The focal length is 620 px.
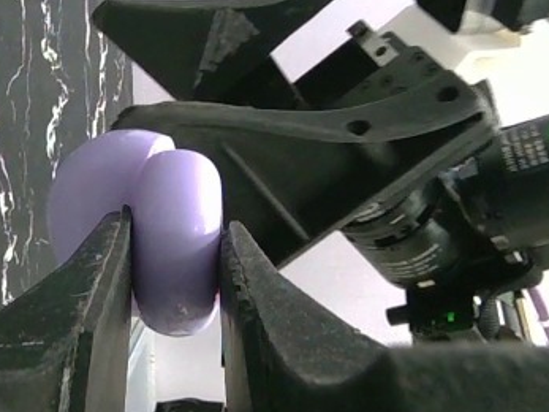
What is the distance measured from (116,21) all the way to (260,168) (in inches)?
4.20

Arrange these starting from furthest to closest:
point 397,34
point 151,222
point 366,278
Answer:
point 366,278
point 397,34
point 151,222

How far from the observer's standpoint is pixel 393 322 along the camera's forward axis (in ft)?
1.201

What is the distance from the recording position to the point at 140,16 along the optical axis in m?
0.268

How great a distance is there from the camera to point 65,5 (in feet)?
1.619

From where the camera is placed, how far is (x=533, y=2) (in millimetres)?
248

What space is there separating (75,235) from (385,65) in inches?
6.45

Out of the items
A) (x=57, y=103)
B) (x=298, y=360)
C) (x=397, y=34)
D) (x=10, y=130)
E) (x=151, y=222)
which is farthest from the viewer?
(x=57, y=103)

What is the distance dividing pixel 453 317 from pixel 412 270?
0.035 meters

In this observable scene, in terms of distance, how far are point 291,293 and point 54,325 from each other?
37mm

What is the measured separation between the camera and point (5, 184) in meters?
0.412

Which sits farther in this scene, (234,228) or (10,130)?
(10,130)

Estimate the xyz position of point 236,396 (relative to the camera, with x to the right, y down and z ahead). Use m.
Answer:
(-0.006, 0.031, 0.105)

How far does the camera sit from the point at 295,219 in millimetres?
229

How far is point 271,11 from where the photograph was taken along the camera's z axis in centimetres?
29.1

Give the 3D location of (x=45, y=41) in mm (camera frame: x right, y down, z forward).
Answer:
(-179, -128, 458)

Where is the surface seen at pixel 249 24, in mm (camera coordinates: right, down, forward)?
(-12, -86, 291)

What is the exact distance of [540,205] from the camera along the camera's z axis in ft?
0.965

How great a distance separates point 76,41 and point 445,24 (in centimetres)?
36.0

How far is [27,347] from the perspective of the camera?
7.2 cm

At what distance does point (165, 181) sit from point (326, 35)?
62.5 centimetres

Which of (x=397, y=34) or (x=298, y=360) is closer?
(x=298, y=360)

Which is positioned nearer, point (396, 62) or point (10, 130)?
point (396, 62)
